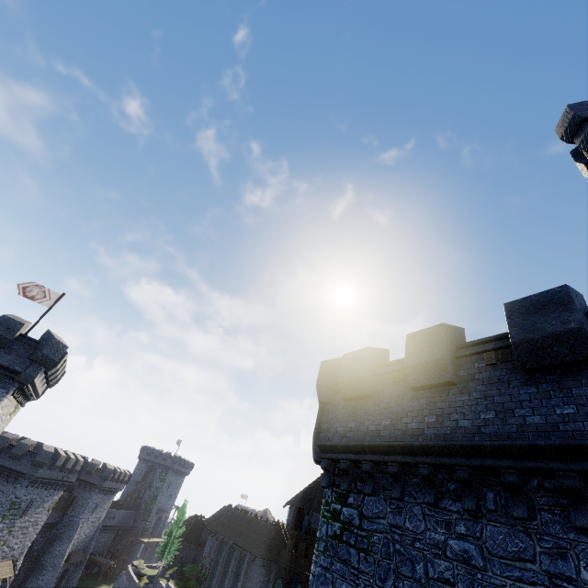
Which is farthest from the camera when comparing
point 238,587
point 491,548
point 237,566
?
point 237,566

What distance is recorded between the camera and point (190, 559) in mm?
49188

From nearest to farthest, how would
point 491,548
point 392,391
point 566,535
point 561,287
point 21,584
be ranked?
1. point 566,535
2. point 491,548
3. point 561,287
4. point 392,391
5. point 21,584

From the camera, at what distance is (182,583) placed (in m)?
39.8

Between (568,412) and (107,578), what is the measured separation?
80853 millimetres

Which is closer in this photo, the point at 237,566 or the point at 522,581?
the point at 522,581

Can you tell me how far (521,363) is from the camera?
22.4 ft

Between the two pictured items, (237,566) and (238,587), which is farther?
(237,566)

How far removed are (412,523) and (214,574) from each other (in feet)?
151

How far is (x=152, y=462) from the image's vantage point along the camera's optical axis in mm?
77125

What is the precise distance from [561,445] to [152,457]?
3659 inches

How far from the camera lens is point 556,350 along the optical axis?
20.9 feet

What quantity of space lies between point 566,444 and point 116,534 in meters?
86.3

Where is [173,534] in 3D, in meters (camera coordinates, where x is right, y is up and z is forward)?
(-18.92, -37.62, 46.03)

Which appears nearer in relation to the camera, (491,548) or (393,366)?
(491,548)

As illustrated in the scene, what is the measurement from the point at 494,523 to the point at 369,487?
3404 millimetres

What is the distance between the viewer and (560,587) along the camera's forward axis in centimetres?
514

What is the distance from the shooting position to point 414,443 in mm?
8086

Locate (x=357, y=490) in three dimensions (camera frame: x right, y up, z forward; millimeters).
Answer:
(2024, -6218, 9320)

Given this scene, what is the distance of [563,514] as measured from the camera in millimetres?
5578

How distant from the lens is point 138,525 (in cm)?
6912

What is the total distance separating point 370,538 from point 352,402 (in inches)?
153

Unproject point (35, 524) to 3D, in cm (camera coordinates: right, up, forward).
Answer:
(-3348, -2980, 3806)
